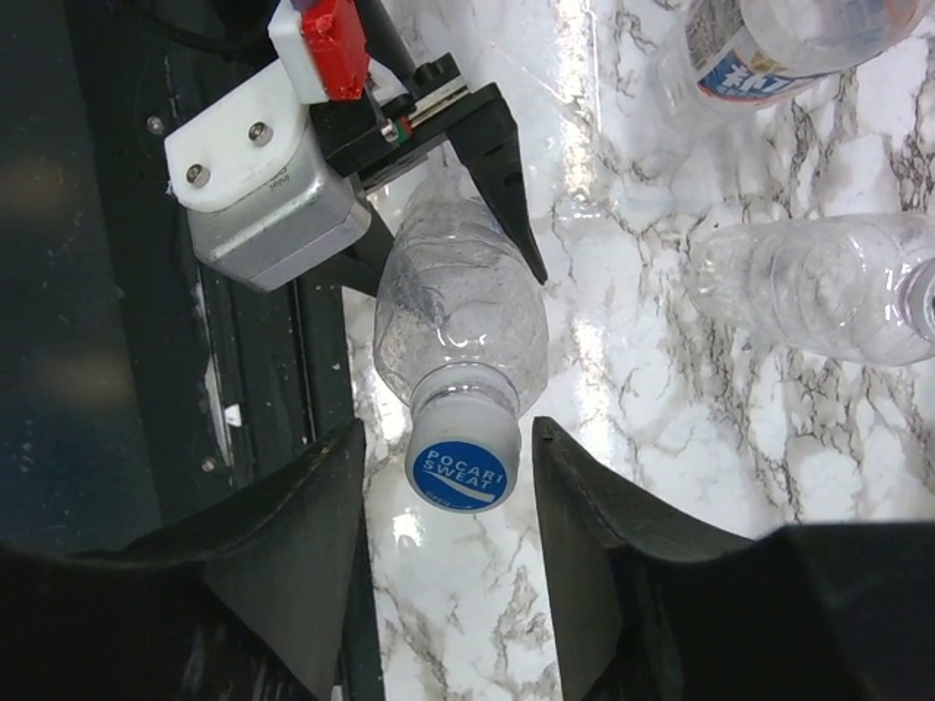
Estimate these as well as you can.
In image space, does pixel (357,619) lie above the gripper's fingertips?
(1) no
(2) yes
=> 1
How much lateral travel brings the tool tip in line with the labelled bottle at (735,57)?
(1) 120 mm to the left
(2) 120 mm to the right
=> 2
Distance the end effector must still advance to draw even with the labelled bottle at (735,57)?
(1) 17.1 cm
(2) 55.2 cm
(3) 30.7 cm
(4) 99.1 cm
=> 1
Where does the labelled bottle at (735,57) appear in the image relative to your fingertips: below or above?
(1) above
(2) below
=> 1
